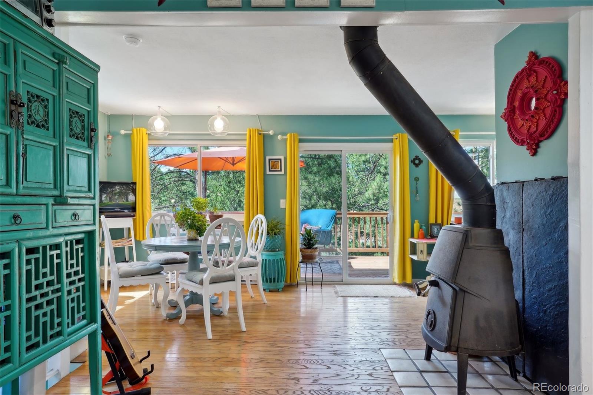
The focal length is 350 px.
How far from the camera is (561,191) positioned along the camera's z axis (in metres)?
1.99

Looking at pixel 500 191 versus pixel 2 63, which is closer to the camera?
pixel 2 63

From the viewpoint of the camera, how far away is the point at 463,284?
82.8 inches

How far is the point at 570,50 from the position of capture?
1854mm

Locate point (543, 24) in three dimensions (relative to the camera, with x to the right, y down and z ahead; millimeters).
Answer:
(1557, -1092, 2207)

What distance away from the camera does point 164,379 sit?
7.55 ft

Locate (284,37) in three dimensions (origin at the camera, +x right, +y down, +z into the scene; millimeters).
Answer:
(-96, -1231, 2701)

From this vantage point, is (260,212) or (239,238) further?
(260,212)

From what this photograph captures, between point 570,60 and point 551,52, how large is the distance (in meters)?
0.35

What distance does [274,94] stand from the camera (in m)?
4.09

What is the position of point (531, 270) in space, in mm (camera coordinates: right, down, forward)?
(1497, 464, 2232)

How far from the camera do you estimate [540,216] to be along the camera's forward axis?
84.4 inches

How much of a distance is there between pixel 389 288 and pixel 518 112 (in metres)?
2.91

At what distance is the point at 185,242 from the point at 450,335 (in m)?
2.42

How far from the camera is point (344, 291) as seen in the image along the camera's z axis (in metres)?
4.52

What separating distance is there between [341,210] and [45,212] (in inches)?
154

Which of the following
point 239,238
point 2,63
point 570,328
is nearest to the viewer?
point 2,63

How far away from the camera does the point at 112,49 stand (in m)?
2.90

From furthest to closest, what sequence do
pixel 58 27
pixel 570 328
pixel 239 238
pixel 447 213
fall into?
1. pixel 447 213
2. pixel 239 238
3. pixel 58 27
4. pixel 570 328

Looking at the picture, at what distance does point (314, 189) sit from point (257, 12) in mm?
3463

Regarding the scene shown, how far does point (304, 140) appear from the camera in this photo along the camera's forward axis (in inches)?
199

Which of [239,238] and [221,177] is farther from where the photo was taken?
[221,177]

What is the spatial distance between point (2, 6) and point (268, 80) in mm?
2491
